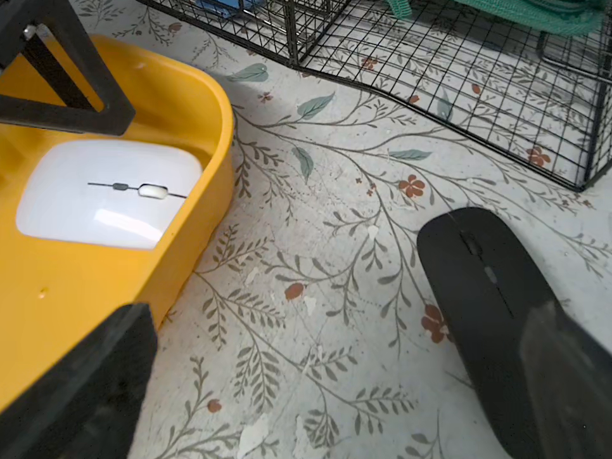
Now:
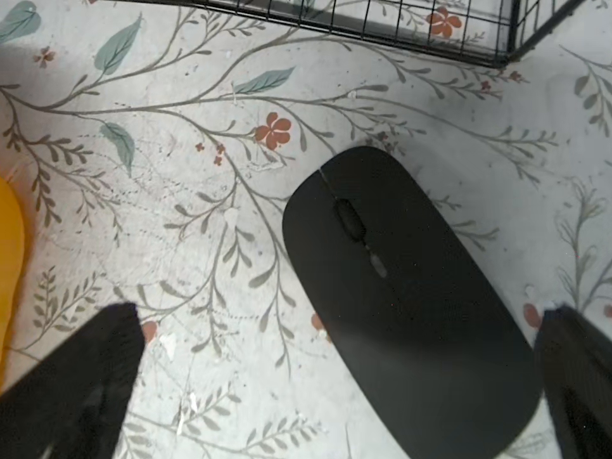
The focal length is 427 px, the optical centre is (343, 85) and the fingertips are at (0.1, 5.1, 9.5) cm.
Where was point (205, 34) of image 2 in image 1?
[375, 116]
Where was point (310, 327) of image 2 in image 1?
[419, 326]
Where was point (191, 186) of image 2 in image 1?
[348, 203]
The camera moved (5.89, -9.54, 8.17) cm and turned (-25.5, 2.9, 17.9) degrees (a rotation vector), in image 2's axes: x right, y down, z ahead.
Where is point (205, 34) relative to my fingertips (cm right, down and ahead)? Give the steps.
Match in image 1: (375, 116)
Lens distortion: small
With the camera's turn undone = (375, 116) rotated by (25.5, -2.9, -17.9) degrees = (332, -88)
Parallax in x = 332 − 205 = 127 px
Pixels from centre = 332 − 343 = -11 px
Depth = (focal length × move right − pixels from centre × move ahead) / parallax = (427 × 5.89 − (-11) × 8.17) / 127 = (2515.03 − (-89.87)) / 127 = 2604.9 / 127 = 20.5 cm
Right of the camera ≈ -6.6 cm
Down from the camera ≈ -2.3 cm
From the fingertips = (right, down, depth) − fingertips = (-6.6, -2.3, 20.5) − (0.1, 5.1, 9.5) = (-6.7, -7.4, 11.0) cm
Between the fingers? no
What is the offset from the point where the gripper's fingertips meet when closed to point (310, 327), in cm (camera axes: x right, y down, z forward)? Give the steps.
Match in image 1: (419, 326)
Lens distortion: small
With the camera's turn undone = (419, 326) rotated by (25.5, -2.9, -17.9) degrees = (423, 90)
Parallax in y = 90 − 327 = -237 px
Pixels from centre = 90 − 85 = 5 px
Depth = (focal length × move down − pixels from centre × move ahead) / parallax = (427 × (-9.54) − 5 × 8.17) / (-237) = (-4073.58 − 40.85) / (-237) = -4114.43 / (-237) = 17.4 cm
Right of the camera ≈ -1.3 cm
Down from the camera ≈ 9.3 cm
From the fingertips = (right, down, depth) − fingertips = (-1.3, 9.3, 17.4) − (0.1, 5.1, 9.5) = (-1.4, 4.2, 7.9) cm
Between the fingers? no
